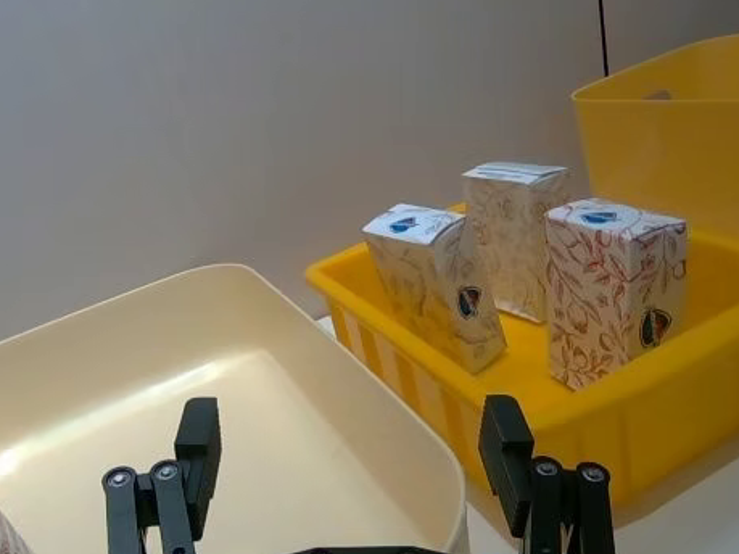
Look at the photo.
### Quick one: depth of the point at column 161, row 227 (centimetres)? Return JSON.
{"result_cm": 45.5}

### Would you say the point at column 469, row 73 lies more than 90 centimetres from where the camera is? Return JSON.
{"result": false}

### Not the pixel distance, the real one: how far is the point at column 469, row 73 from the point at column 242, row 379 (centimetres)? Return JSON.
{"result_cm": 30.9}

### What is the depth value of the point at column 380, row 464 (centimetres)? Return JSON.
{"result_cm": 31.2}

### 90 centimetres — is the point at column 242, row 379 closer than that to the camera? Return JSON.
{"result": true}

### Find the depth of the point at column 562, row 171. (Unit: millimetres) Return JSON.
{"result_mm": 406}

